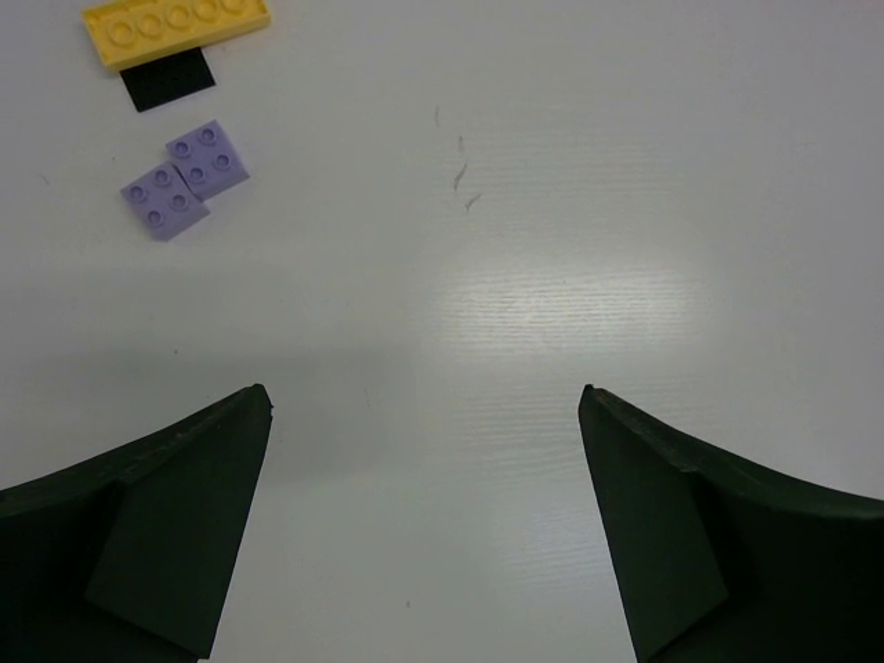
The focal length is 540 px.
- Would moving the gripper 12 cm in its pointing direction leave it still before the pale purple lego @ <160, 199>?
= yes
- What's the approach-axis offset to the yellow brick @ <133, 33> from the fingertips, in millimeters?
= 236
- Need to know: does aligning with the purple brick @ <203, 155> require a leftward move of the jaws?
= yes
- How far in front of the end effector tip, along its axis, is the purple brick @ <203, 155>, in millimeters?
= 189
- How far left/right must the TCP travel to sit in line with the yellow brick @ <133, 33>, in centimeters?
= left: 16.5
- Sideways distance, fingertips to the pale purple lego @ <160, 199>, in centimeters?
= left: 15.1
